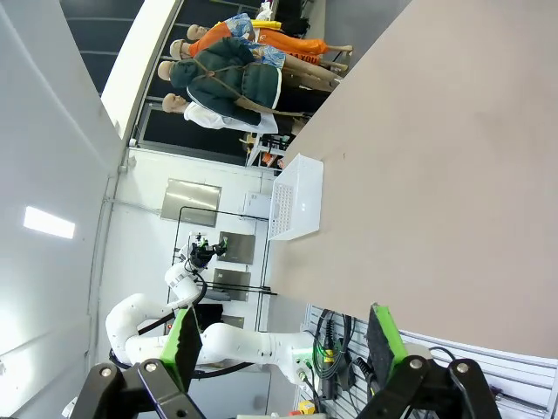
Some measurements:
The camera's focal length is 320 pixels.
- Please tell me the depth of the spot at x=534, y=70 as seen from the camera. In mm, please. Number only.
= 241
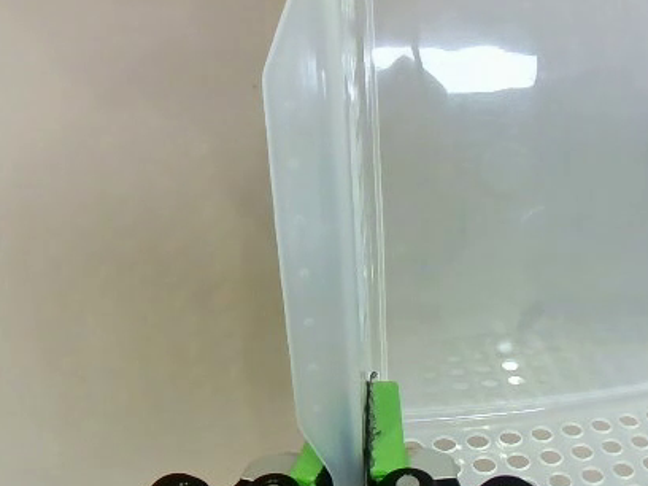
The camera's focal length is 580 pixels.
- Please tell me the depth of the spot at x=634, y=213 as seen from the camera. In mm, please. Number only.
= 202
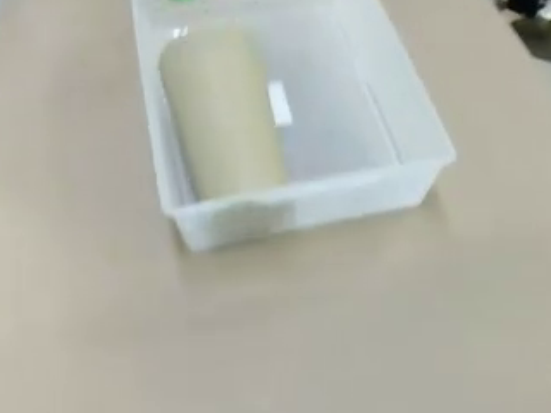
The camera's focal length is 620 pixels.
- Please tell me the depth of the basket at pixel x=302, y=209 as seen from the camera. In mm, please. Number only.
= 459
